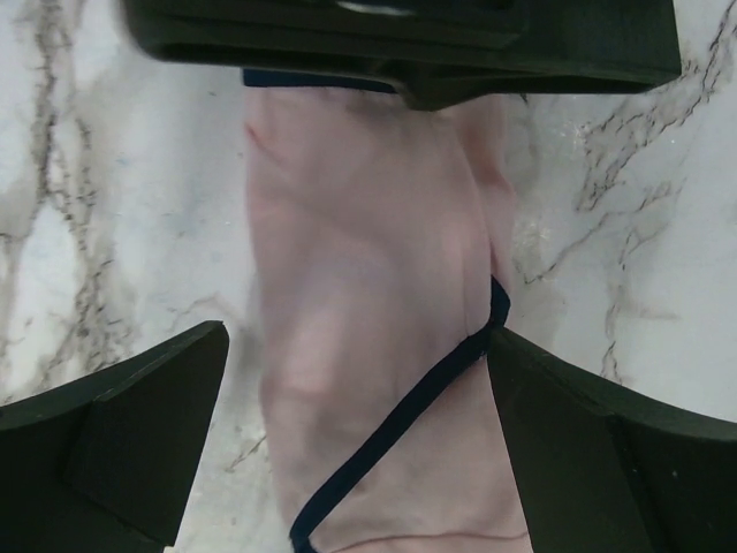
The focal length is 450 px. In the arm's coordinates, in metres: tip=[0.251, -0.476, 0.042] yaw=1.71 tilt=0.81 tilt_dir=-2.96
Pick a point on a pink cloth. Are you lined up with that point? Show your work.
Pink cloth: at (382, 202)
Where the gripper would land if it went straight down: (354, 334)
Error right in the image ≈ 0.010 m
Error up in the image ≈ 0.046 m
Image right, in the arm's axes = (cos(yaw), sin(yaw)) = (cos(1.71), sin(1.71)) = (-0.139, 0.990)
Image up, in the arm's axes = (-sin(yaw), cos(yaw)) = (-0.990, -0.139)
Move = error right × image right + error up × image up = 0.010 × (-0.139, 0.990) + 0.046 × (-0.990, -0.139) = (-0.047, 0.004) m
Target = tip + move = (0.251, -0.476) + (-0.047, 0.004) = (0.204, -0.472) m
Length of the move = √((-0.047)² + 0.004²) = 0.047 m
Lined up (within 0.02 m)? 0.047 ≥ 0.02, so no
